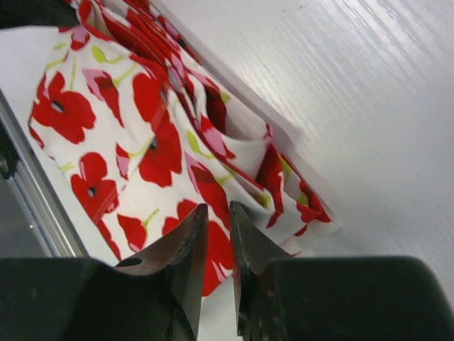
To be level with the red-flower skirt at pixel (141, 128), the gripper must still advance 7.0cm.
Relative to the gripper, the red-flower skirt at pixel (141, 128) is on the left.
